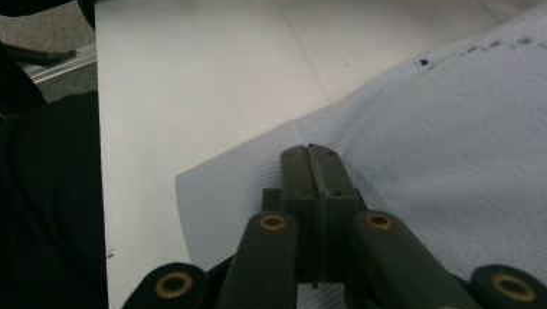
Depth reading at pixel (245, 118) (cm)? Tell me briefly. Around 15 cm.
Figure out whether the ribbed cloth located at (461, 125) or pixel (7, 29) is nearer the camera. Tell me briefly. The ribbed cloth located at (461, 125), by the look of it.
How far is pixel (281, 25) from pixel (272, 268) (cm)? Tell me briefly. They're about 14 cm apart.
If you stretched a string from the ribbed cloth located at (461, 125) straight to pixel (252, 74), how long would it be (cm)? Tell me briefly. It comes to 10 cm.
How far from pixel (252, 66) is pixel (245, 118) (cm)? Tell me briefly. Somewhere around 3 cm.
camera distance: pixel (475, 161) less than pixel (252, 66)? yes
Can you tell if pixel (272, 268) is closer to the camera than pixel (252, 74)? yes
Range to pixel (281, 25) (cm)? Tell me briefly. Its depth is about 17 cm.
